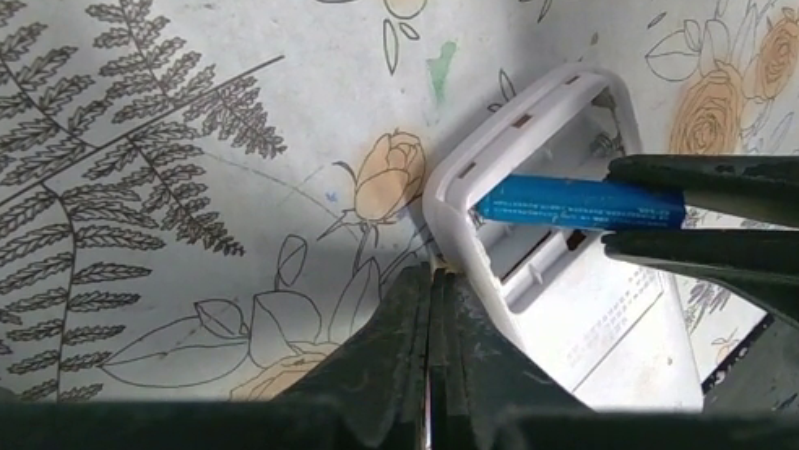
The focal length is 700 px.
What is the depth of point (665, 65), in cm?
18.6
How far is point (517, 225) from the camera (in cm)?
15.6
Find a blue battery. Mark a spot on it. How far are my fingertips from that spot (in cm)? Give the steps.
Where the fingertips would meet: pixel (438, 289), depth ≈ 14.9 cm
Blue battery: pixel (585, 205), depth ≈ 14.6 cm
Ahead = object depth - fingertip depth = 14.6 - 14.9 = -0.3 cm
Right of the fingertips ≈ 3.1 cm
Down from the fingertips ≈ -1.8 cm
Distance = √(ahead² + right² + down²) = √((-0.3)² + 3.1² + (-1.8)²) = 3.6 cm
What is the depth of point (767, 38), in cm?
21.8
